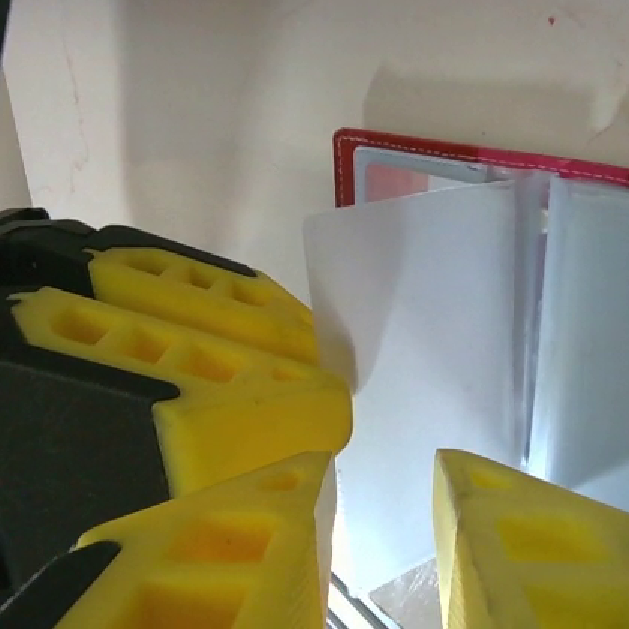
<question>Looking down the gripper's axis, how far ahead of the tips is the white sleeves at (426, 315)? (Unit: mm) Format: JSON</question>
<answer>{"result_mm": 49}</answer>
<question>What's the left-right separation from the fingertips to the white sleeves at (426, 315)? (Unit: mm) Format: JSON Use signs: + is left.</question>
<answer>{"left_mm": -9}</answer>
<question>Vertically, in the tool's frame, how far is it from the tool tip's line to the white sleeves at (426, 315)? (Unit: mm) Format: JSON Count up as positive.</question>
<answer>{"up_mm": 1}</answer>
